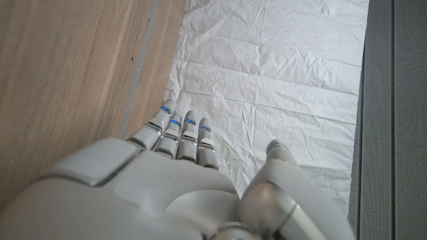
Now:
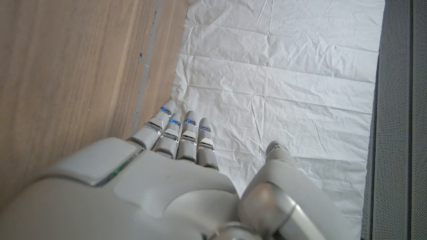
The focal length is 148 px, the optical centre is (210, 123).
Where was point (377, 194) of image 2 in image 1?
[363, 202]
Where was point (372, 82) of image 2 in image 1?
[356, 94]
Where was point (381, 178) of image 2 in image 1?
[367, 187]
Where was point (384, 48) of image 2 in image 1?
[368, 63]
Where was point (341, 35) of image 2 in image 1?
[327, 49]
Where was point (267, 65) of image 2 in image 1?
[258, 74]
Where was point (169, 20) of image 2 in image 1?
[163, 27]
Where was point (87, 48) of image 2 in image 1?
[76, 50]
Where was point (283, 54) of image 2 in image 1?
[273, 64]
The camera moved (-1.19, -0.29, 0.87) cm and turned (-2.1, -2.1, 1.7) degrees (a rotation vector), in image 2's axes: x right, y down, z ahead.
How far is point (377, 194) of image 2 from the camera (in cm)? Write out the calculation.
Match in image 1: (363, 202)
Lens distortion: small, but non-square pixels can throw off triangulation
Depth ≈ 112.5 cm
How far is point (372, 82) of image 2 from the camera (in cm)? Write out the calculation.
Match in image 1: (356, 94)
Lens distortion: small
Corrected for the turn = (356, 94) rotated by (2.1, 2.1, -1.7) degrees = (367, 82)
Shift in x = 367 − 372 = -5 px, too small to triangulate
Depth ≈ 62.6 cm
